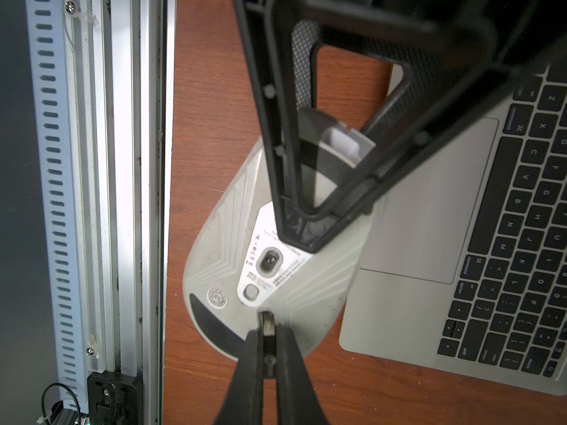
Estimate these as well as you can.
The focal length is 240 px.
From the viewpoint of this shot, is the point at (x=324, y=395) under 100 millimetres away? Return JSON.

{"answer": false}

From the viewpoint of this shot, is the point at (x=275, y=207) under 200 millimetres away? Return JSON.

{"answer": true}

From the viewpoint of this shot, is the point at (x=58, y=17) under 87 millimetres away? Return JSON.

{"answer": false}

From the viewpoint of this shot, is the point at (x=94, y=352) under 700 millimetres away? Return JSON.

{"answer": true}

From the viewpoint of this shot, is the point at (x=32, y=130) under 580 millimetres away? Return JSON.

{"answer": true}

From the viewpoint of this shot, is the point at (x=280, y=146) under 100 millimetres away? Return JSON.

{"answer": true}

